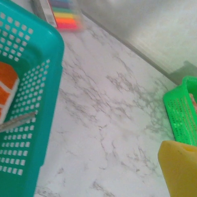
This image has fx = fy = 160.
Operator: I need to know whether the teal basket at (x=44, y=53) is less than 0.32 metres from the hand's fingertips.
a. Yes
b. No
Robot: a
